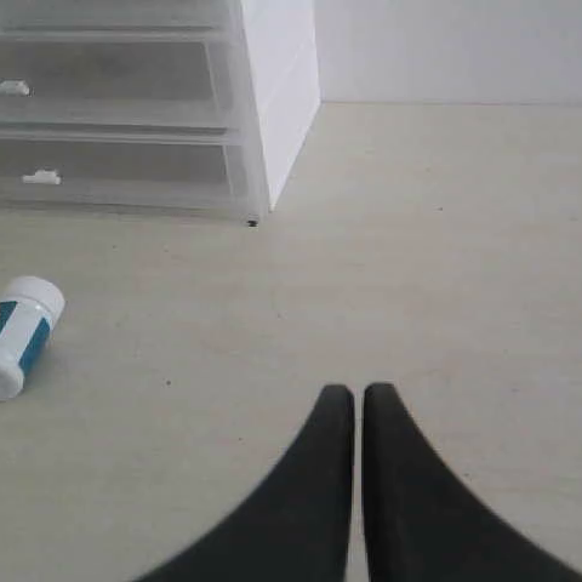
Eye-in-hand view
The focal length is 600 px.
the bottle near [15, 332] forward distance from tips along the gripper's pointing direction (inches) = 8.1
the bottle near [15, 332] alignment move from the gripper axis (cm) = left: 19.2, down: 8.2
